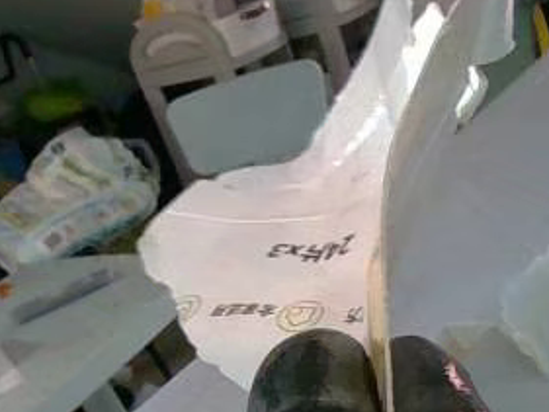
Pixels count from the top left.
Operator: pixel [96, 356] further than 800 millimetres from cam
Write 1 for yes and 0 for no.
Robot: 1
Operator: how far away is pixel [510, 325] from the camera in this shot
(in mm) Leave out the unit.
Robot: 117
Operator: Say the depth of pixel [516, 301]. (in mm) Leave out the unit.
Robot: 119
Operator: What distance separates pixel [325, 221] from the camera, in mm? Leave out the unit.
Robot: 156
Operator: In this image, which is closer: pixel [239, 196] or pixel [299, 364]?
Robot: pixel [299, 364]
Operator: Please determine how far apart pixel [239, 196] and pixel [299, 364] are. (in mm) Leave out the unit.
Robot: 93
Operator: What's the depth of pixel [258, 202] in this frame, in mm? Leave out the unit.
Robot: 174
